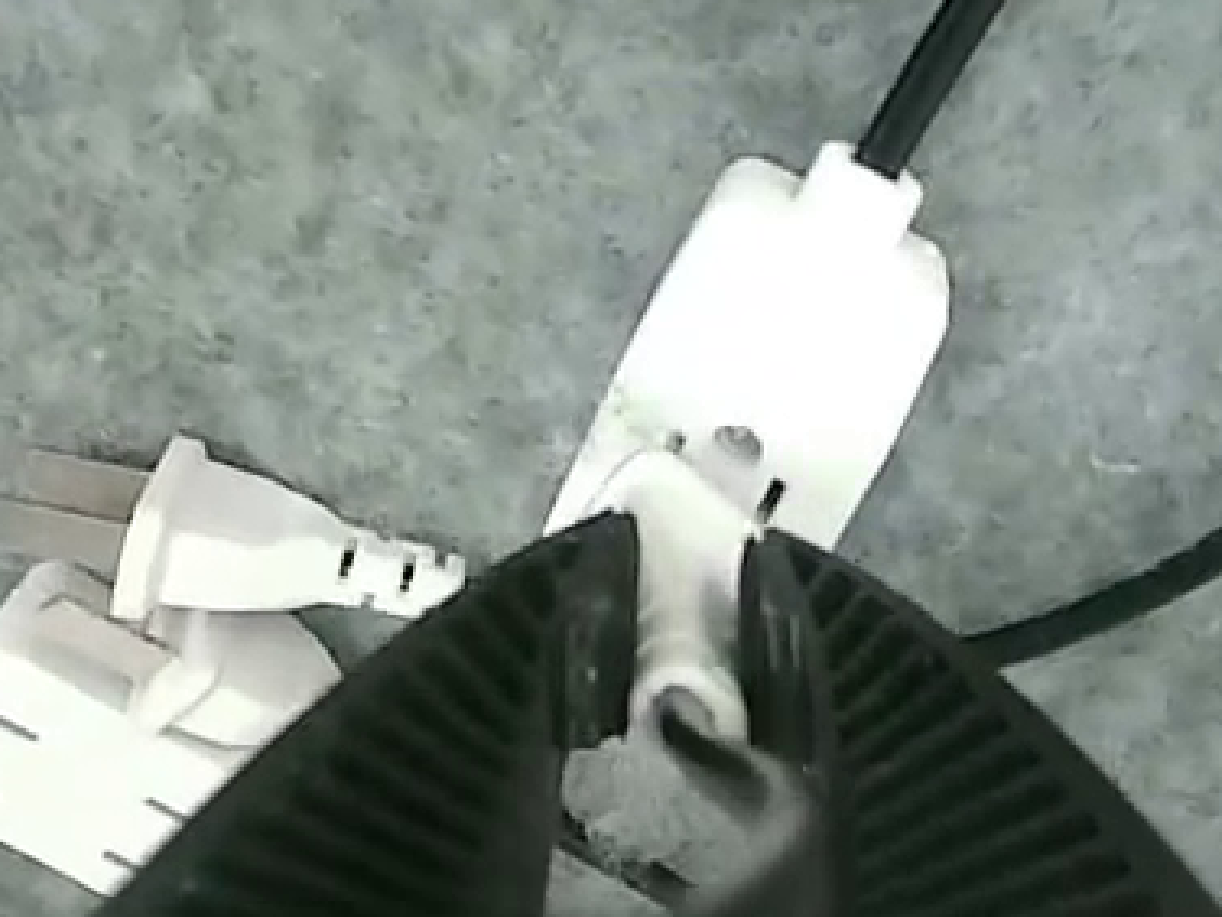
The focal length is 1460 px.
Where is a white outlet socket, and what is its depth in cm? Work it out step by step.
Pixel: (768, 333)
Edge pixels: (644, 310), (899, 433)
Size in pixels = √((899 - 644)² + (433 - 310)²) = 283 px
Physical size ≈ 2.9 cm
Distance = focal length × physical size / size in pixels = 1460 × 2.9 / 283 = 15.0 cm
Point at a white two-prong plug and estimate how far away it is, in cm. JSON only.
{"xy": [677, 671], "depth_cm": 12.5}
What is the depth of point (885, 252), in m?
0.145
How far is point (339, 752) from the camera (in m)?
0.097
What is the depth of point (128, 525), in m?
0.160
